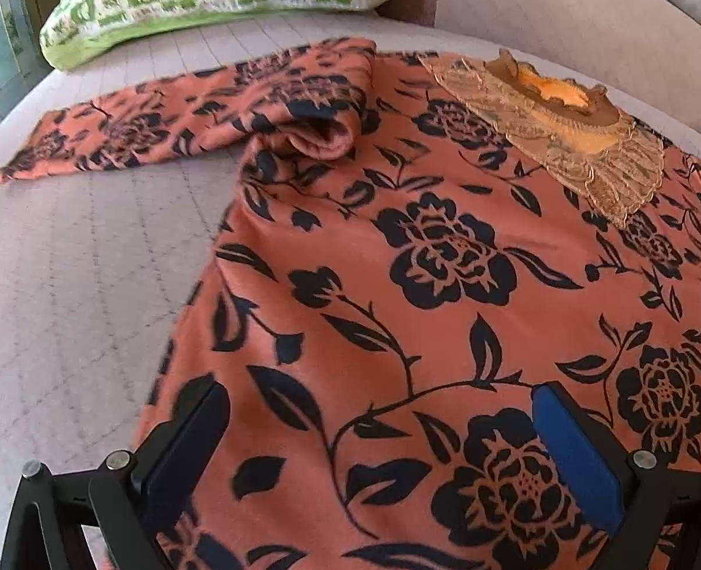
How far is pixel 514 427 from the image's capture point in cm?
13.1

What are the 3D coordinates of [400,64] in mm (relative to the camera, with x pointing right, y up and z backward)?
(44, 213, -298)

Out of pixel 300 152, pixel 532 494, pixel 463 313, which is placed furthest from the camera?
pixel 300 152

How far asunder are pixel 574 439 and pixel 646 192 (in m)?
0.285

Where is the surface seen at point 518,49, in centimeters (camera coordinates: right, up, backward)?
(25.4, 36.9, -42.5)

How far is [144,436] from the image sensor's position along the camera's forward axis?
0.122 m

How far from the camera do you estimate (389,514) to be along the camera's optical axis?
108 mm

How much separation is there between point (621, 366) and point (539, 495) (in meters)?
0.083

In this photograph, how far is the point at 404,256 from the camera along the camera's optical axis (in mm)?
175

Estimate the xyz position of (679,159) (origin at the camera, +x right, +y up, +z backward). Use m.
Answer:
(0.389, 0.152, -0.272)

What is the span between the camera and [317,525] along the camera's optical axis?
10.7 cm

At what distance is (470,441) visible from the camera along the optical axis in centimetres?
12.8

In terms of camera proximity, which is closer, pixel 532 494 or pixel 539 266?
pixel 532 494

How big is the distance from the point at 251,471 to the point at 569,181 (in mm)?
268

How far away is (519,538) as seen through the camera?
101mm

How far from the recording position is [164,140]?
0.725ft

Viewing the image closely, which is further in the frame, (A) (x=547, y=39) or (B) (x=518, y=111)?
(A) (x=547, y=39)

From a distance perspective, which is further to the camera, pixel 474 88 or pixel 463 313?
pixel 474 88

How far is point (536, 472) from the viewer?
0.391ft

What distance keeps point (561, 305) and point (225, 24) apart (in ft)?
1.651

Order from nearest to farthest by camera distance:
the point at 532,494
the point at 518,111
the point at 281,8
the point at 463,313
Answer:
the point at 532,494 < the point at 463,313 < the point at 518,111 < the point at 281,8

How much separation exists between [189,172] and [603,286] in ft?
0.884

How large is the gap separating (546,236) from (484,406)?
0.113m
